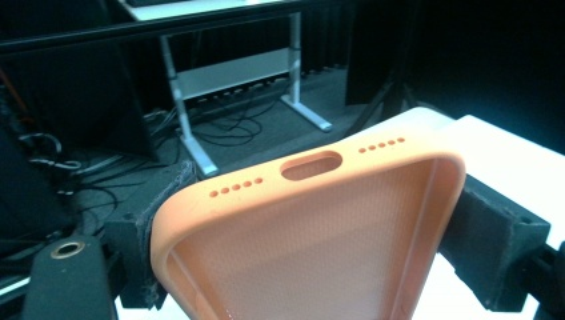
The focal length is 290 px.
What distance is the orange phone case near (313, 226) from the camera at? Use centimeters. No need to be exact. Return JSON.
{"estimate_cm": 8}
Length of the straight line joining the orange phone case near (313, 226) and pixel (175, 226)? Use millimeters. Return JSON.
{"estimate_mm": 35}
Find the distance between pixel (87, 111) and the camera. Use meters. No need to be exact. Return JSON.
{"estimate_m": 1.22}
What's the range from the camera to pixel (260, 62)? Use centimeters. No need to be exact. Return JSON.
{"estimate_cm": 164}
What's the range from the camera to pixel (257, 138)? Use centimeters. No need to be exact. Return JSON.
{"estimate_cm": 164}
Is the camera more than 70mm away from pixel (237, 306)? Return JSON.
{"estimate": true}
